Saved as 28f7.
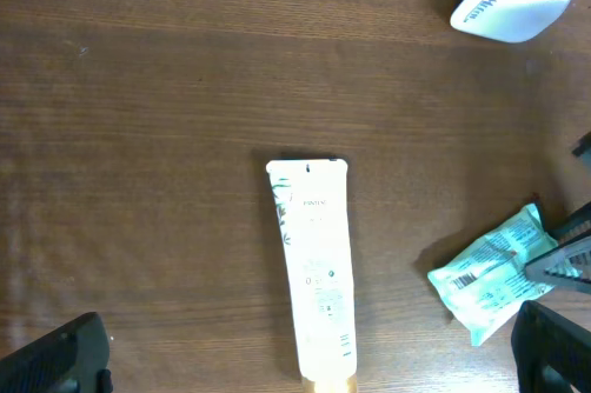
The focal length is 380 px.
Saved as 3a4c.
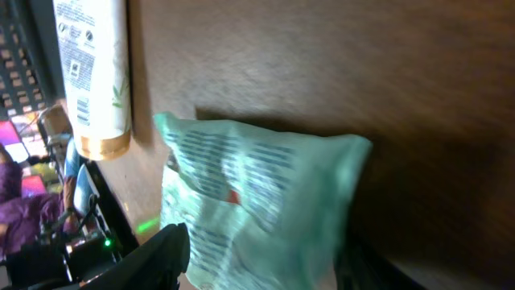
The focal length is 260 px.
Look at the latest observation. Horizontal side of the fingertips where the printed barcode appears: left
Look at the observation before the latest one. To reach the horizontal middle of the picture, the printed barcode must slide left.
